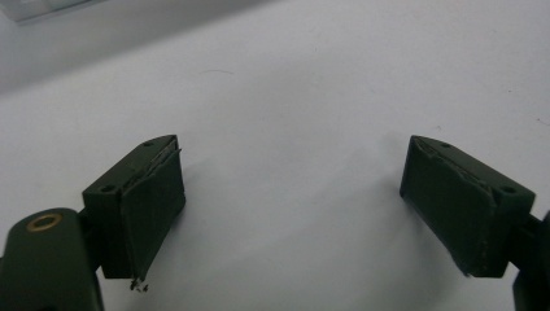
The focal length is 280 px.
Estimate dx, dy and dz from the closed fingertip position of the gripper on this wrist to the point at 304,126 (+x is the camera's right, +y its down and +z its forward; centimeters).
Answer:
(0.2, -2.0, 0.3)

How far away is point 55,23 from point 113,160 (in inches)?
3.49

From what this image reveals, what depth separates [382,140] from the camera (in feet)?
0.38

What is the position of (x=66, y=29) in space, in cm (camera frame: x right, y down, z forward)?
(-10.4, -6.3, 13.9)

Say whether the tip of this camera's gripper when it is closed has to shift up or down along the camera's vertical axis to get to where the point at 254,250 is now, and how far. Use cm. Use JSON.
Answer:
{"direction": "down", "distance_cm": 2.5}

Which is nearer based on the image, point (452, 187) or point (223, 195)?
point (452, 187)

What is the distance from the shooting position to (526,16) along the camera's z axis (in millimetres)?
149

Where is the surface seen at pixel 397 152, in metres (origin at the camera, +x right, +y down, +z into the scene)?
(0.049, -0.001, 0.112)

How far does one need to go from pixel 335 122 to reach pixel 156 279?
8.8 cm

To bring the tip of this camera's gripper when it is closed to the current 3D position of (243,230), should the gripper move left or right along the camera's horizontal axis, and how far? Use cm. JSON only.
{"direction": "left", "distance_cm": 2.1}

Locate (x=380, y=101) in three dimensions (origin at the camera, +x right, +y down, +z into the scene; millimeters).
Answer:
(46, -24, 123)

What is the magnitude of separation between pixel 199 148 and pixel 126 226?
54 mm

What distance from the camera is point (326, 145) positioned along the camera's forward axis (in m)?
0.11

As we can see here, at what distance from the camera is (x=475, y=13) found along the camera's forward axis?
0.15 meters

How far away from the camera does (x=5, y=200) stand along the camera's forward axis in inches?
3.99

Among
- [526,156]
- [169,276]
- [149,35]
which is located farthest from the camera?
[149,35]

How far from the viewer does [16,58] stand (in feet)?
0.43

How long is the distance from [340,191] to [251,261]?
4.1cm

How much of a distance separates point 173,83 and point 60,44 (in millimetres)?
62

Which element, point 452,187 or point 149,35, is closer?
point 452,187

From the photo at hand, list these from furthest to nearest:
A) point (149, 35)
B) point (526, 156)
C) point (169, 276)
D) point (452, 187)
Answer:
point (149, 35), point (526, 156), point (169, 276), point (452, 187)

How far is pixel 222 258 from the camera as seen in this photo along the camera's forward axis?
94 millimetres

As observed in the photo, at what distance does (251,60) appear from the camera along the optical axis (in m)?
0.13

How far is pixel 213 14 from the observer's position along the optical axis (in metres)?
0.14

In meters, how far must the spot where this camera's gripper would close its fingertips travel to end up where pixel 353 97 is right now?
0.04

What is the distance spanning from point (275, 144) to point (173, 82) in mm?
55

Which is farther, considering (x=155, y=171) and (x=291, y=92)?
(x=291, y=92)
